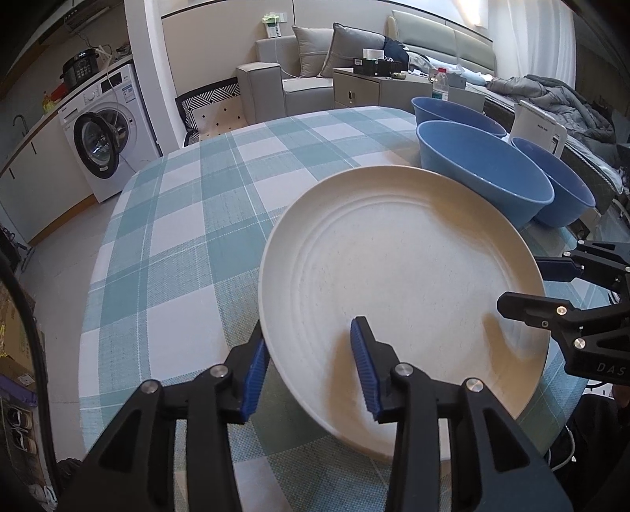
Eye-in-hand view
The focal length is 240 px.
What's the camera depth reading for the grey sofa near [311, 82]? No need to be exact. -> 48 inches
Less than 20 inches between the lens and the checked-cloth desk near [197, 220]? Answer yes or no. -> yes
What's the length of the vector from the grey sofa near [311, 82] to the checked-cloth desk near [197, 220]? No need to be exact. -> 57 inches
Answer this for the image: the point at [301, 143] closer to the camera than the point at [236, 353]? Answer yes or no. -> no
